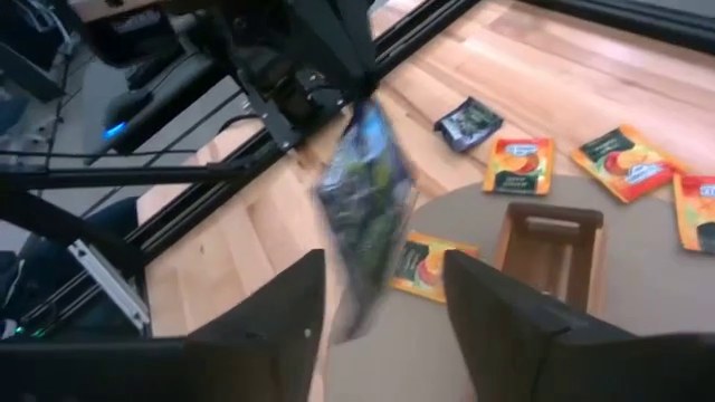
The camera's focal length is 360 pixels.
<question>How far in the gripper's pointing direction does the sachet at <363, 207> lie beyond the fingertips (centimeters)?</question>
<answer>Around 1.4 centimeters.</answer>
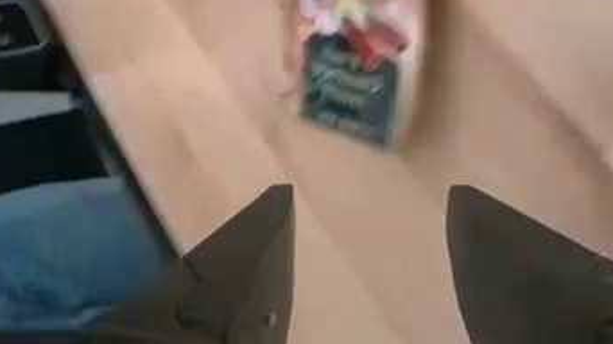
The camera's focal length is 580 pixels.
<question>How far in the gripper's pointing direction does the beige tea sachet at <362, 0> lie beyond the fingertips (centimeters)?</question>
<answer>Around 6.1 centimeters.</answer>
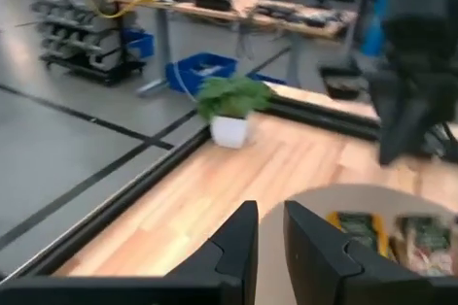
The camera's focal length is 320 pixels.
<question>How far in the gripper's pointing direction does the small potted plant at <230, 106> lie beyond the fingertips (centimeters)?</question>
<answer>Around 44.2 centimeters.</answer>
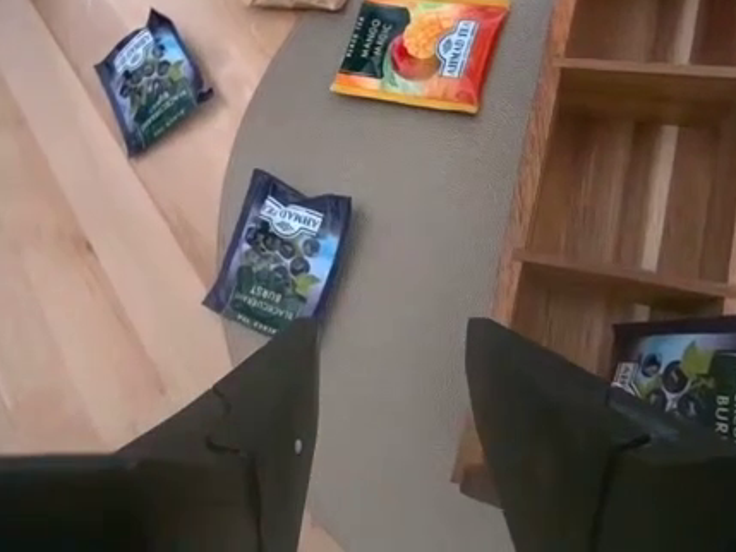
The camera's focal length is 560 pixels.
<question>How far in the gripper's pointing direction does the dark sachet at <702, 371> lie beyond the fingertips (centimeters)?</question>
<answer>Around 4.5 centimeters.</answer>
